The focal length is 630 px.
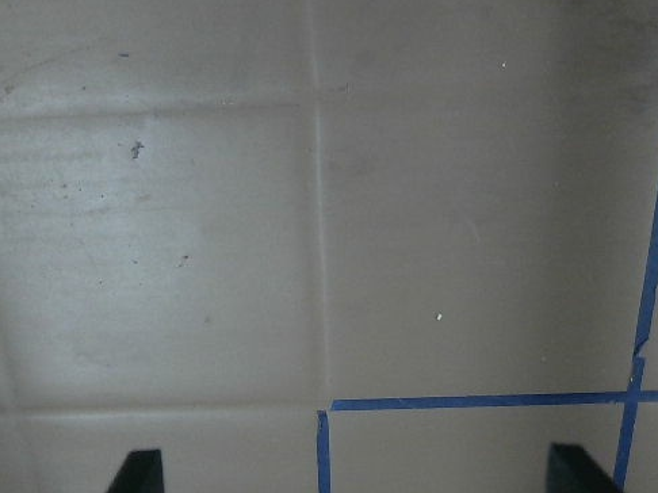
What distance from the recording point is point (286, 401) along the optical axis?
493 mm

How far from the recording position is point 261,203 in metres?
0.43

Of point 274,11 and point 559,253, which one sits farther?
point 559,253

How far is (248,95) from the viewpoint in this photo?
0.41 meters

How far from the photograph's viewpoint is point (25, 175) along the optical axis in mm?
427

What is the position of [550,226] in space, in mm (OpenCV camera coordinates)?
(153, -14, 439)

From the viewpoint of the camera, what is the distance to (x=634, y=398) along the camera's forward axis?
19.50 inches

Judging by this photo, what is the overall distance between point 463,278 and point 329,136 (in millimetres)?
141

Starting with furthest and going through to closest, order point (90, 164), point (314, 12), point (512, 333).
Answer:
point (512, 333), point (90, 164), point (314, 12)

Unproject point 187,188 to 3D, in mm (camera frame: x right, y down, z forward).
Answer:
(-98, -40, 431)

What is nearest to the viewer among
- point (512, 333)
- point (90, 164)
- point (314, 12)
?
point (314, 12)

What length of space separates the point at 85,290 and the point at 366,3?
283 millimetres

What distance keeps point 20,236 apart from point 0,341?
9.1cm

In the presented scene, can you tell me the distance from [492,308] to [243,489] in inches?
10.11

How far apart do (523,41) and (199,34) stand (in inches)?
8.02

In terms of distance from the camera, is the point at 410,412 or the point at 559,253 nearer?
the point at 559,253

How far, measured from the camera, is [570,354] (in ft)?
1.57

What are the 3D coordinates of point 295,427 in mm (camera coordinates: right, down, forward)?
(-27, 144, 501)

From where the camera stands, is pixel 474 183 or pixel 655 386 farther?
pixel 655 386

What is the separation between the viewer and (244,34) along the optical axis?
39.1cm

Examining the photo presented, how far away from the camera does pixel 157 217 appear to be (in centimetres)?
43.8

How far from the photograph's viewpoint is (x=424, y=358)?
476 mm

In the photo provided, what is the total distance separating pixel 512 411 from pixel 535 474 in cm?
6.6
